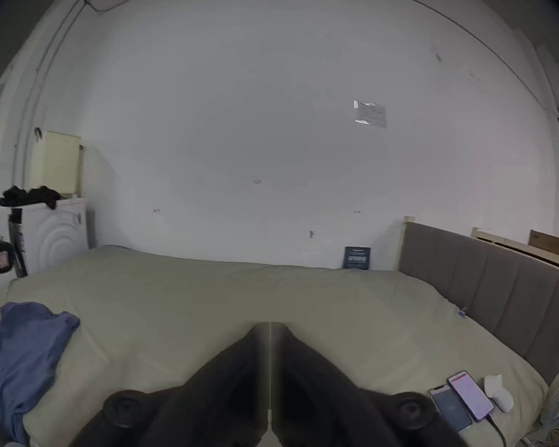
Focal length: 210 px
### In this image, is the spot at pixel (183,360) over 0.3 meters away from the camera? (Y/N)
Y

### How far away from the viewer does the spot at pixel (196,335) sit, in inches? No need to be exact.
19 inches

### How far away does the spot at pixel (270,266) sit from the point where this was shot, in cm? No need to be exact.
112 centimeters

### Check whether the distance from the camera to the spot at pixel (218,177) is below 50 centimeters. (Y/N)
N

